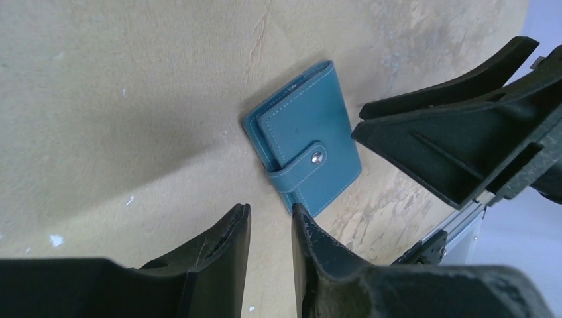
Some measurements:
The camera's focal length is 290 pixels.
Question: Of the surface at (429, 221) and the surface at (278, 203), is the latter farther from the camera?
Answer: No

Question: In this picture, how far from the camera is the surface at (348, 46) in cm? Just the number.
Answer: 22.4

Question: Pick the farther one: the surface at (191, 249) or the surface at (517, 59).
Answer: surface at (517, 59)

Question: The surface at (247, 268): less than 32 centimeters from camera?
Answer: Yes

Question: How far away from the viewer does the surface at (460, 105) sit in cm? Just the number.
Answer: 16.1

